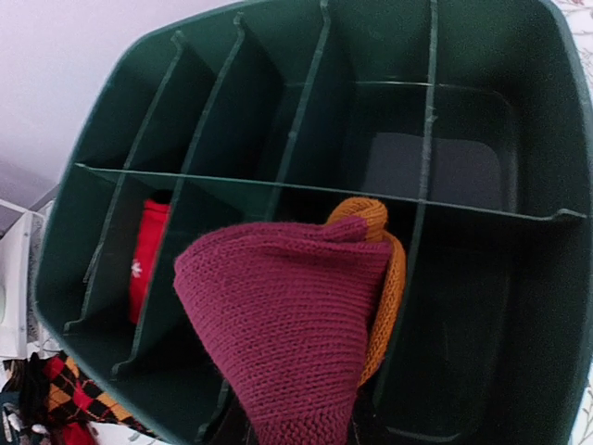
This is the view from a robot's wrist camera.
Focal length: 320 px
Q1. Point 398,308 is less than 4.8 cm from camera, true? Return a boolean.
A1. False

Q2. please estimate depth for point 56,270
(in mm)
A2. 188

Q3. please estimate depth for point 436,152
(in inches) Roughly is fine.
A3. 7

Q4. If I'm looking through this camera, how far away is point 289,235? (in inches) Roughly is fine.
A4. 3

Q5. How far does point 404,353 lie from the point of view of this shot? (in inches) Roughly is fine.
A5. 6

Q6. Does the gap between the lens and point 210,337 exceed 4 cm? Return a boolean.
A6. True

